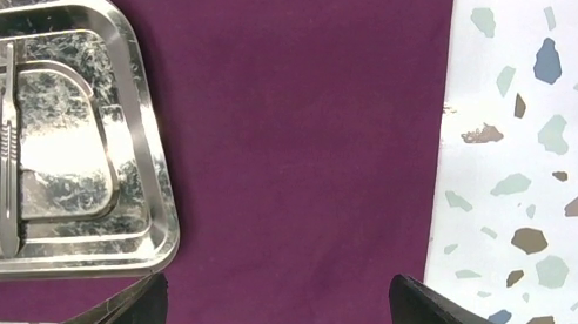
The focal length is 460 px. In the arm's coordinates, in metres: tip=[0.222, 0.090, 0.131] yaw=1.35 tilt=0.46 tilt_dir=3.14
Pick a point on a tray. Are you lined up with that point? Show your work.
Tray: at (96, 196)
Where the gripper would land: (302, 174)
Gap right in the picture ≈ -0.122 m
Gap up in the picture ≈ -0.017 m
Picture right, in the arm's axes = (cos(yaw), sin(yaw)) = (cos(1.35), sin(1.35)) = (0.219, 0.976)
Picture up, in the arm's axes = (-sin(yaw), cos(yaw)) = (-0.976, 0.219)
Move = gap right · picture right + gap up · picture up = -0.122 · (0.219, 0.976) + (-0.017) · (-0.976, 0.219) = (-0.010, -0.123) m
New position = tip + move = (0.222, 0.090) + (-0.010, -0.123) = (0.212, -0.033) m
Length of the move = √((-0.010)² + (-0.123)²) = 0.123 m
Lined up (within 0.02 m)? 0.123 ≥ 0.02, so no
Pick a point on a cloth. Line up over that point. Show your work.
Cloth: at (297, 55)
Where the gripper would land: (302, 174)
Gap right in the picture ≈ -0.003 m
Gap up in the picture ≈ 0.062 m
Picture right, in the arm's axes = (cos(yaw), sin(yaw)) = (cos(1.35), sin(1.35)) = (0.219, 0.976)
Picture up, in the arm's axes = (-sin(yaw), cos(yaw)) = (-0.976, 0.219)
Move = gap right · picture right + gap up · picture up = -0.003 · (0.219, 0.976) + 0.062 · (-0.976, 0.219) = (-0.061, 0.011) m
New position = tip + move = (0.222, 0.090) + (-0.061, 0.011) = (0.161, 0.101) m
Length of the move = √((-0.061)² + 0.011²) = 0.062 m
Lined up before moving (within 0.02 m)? 0.062 ≥ 0.02, so no
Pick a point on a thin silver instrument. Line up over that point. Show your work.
Thin silver instrument: at (9, 117)
Where the gripper would land: (302, 174)
Gap right in the picture ≈ -0.164 m
Gap up in the picture ≈ 0.030 m
Picture right, in the arm's axes = (cos(yaw), sin(yaw)) = (cos(1.35), sin(1.35)) = (0.219, 0.976)
Picture up, in the arm's axes = (-sin(yaw), cos(yaw)) = (-0.976, 0.219)
Move = gap right · picture right + gap up · picture up = -0.164 · (0.219, 0.976) + 0.030 · (-0.976, 0.219) = (-0.065, -0.153) m
New position = tip + move = (0.222, 0.090) + (-0.065, -0.153) = (0.157, -0.063) m
Length of the move = √((-0.065)² + (-0.153)²) = 0.166 m
Lined up before moving (within 0.02 m)? 0.166 ≥ 0.02, so no
